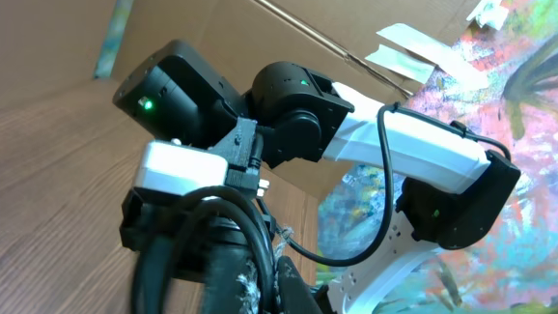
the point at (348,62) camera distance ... 87.0 cm
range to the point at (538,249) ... 107.7 cm
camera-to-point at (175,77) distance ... 22.6 cm
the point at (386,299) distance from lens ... 126.3 cm
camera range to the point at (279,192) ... 97.6 cm
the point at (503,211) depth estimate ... 103.7 cm
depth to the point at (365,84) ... 89.0 cm
